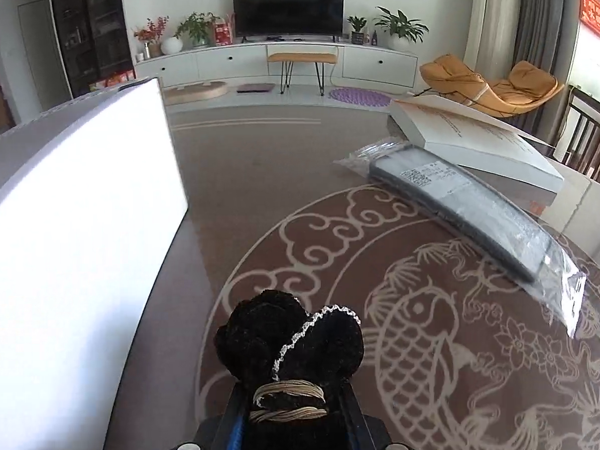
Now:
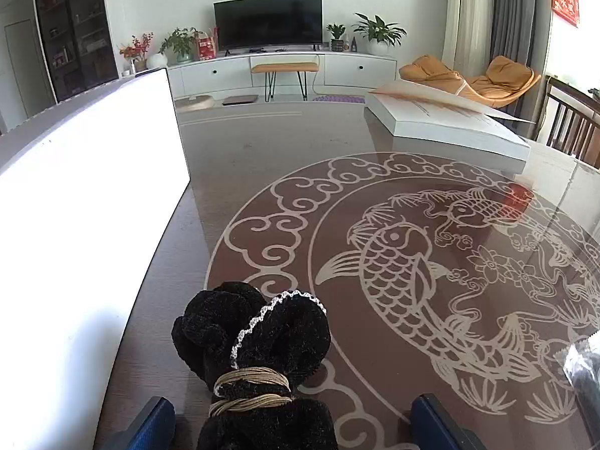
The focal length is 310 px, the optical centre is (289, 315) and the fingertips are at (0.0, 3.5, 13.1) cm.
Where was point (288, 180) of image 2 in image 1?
[300, 218]
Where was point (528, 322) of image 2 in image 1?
[546, 416]
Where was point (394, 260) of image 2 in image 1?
[415, 342]
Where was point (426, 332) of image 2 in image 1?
[439, 439]
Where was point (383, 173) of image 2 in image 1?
[409, 212]
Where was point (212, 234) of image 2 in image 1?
[209, 292]
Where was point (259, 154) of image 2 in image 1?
[270, 177]
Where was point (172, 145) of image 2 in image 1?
[167, 171]
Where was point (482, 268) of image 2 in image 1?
[509, 350]
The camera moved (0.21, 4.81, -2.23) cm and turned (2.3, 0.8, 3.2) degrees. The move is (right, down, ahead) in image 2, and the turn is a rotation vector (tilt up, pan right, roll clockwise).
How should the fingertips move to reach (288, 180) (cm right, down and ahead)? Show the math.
Same point in image 1: (300, 218)
Lens distortion: too large to triangulate
Depth ≈ 22.6 cm
Right of the camera ≈ -0.1 cm
Down from the camera ≈ -10.5 cm
Offset = (right, down, depth) - fingertips = (-0.1, -10.5, 22.6) - (0.0, 3.5, 13.1) = (-0.1, -14.0, 9.5) cm
If I closed now, would that point be between the fingertips? no
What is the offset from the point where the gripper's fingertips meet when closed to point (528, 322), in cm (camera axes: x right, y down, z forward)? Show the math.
Same point in image 1: (546, 416)
Lens distortion: too large to triangulate
Depth ≈ 14.1 cm
Right of the camera ≈ 13.9 cm
Down from the camera ≈ 0.4 cm
Offset = (right, down, depth) - fingertips = (13.9, 0.4, 14.1) - (0.0, 3.5, 13.1) = (13.9, -3.1, 1.0) cm
If I closed now, would that point be between the fingertips? no
